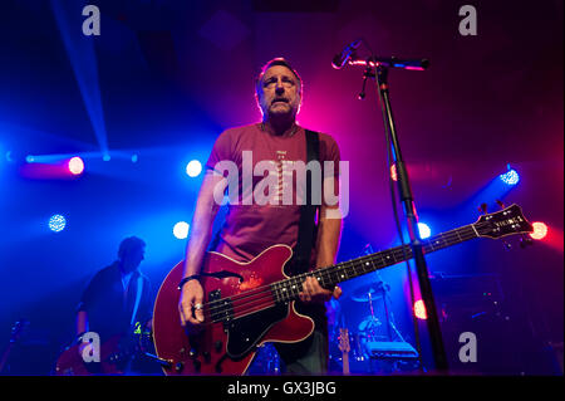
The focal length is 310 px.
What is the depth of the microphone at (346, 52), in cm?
236.7
